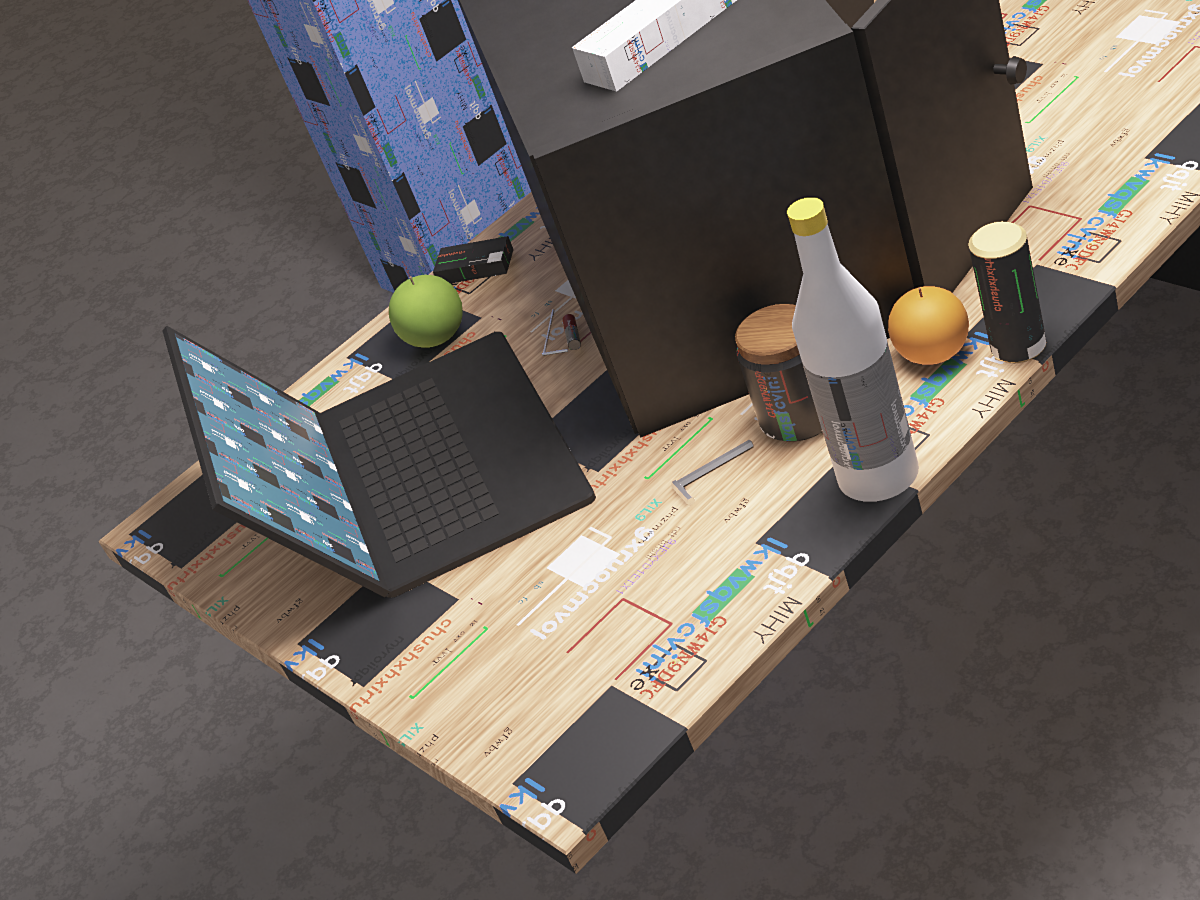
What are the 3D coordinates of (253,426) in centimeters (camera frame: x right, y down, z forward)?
(-34.8, -2.4, 186.2)

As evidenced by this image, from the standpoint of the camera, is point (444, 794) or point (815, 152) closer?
point (815, 152)

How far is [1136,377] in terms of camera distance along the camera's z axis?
8.771 ft

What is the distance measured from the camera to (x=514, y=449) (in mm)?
1880

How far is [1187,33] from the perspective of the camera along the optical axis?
2101 millimetres

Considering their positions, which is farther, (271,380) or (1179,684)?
(271,380)

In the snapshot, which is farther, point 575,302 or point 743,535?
point 575,302

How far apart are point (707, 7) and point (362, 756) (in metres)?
1.261

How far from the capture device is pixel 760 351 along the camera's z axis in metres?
1.712

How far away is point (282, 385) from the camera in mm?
3321

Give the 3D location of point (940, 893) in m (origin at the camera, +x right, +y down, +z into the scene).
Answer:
(0.391, 0.510, 2.128)

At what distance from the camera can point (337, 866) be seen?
2432 mm

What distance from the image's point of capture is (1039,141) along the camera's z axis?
2030 millimetres

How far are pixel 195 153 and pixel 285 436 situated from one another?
2.382 meters

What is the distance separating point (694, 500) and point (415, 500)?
0.297 meters

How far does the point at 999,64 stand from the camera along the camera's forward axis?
1843 millimetres

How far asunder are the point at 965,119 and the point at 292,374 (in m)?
1.781
